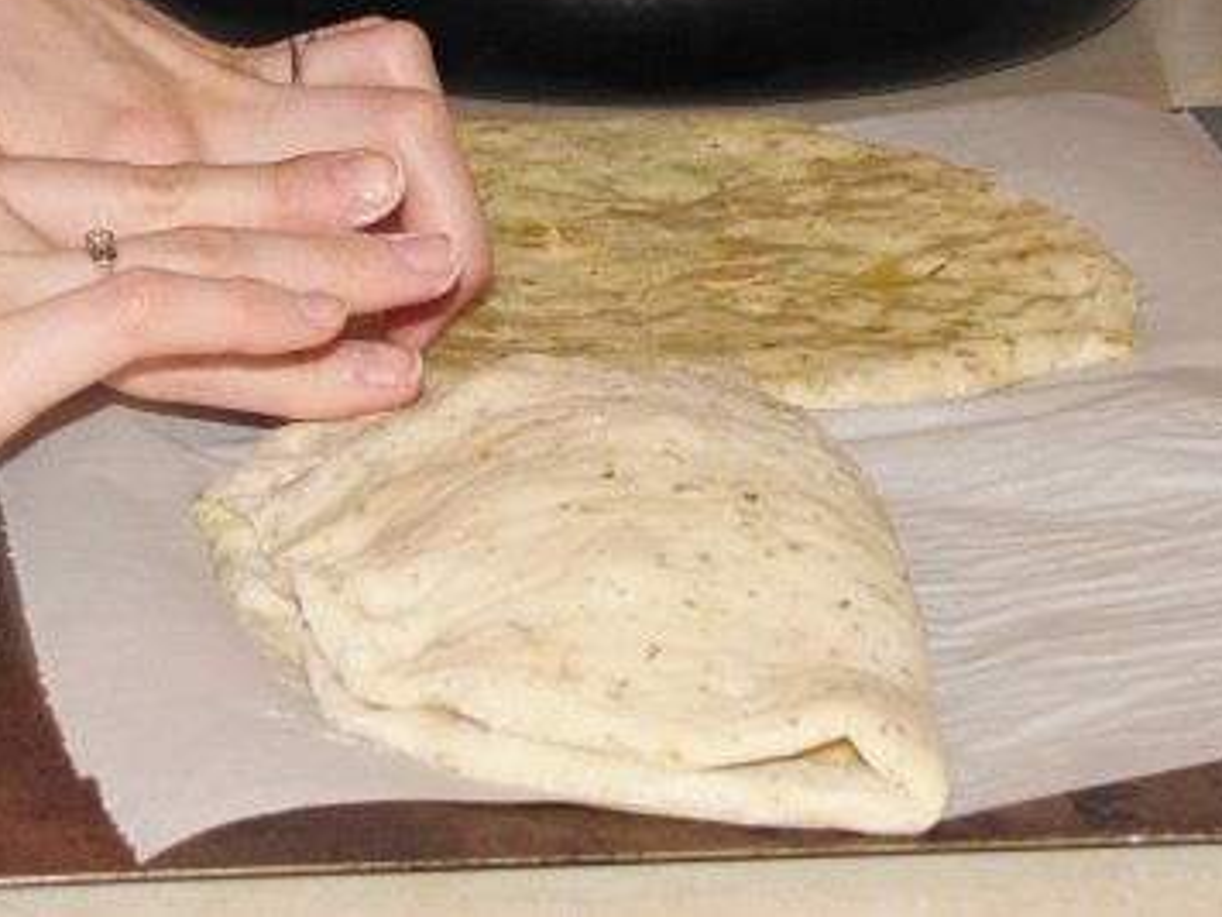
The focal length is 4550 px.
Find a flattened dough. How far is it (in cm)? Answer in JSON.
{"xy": [595, 592], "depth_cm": 88.4}
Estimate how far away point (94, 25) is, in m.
1.036
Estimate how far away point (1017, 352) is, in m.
1.024
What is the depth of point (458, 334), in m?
1.039
